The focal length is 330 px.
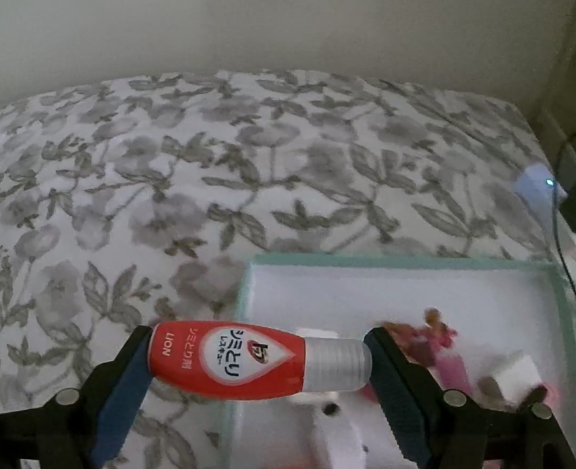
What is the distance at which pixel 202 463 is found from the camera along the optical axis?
186 millimetres

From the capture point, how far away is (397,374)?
8.3 centimetres

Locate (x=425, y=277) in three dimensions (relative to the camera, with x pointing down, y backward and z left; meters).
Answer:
(0.035, -0.261, -0.116)

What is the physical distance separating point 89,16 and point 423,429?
0.63m

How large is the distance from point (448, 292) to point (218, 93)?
0.37 meters

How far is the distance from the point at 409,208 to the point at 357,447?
223 millimetres

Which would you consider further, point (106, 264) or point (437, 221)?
point (437, 221)

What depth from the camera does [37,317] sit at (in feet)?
0.78

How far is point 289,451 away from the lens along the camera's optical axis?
0.19m

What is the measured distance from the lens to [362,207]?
30.8 centimetres

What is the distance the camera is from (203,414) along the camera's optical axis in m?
0.21

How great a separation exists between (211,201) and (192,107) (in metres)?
0.17

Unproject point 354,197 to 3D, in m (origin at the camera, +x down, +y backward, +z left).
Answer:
(-0.036, -0.313, -0.064)

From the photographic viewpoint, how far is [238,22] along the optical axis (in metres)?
0.42

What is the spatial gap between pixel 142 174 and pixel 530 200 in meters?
0.44

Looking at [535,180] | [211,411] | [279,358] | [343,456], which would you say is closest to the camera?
[279,358]

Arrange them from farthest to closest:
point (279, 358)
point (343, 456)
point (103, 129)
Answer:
point (103, 129), point (343, 456), point (279, 358)

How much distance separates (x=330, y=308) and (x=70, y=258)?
249 millimetres

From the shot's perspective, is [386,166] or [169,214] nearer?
[169,214]

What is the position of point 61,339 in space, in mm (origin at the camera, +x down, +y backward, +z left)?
(92, -229, 195)

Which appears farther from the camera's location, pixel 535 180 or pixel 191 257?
pixel 535 180

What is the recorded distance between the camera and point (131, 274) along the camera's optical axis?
10.54 inches

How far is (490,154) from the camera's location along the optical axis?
0.36 metres
